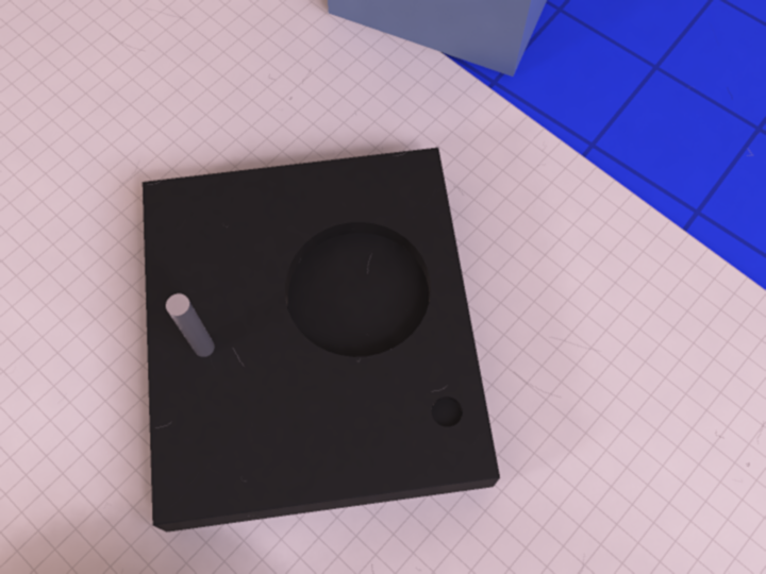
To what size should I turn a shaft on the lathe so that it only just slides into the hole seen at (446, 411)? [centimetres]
about 1.0 centimetres

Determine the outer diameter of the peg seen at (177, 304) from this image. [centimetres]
about 0.7 centimetres

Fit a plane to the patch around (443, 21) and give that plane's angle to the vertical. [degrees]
about 0°

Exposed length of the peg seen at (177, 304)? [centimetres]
about 3.8 centimetres

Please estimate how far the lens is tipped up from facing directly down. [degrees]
about 22°

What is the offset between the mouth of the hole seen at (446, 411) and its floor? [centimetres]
about 0.3 centimetres

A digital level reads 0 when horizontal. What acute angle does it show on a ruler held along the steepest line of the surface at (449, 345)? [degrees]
about 0°

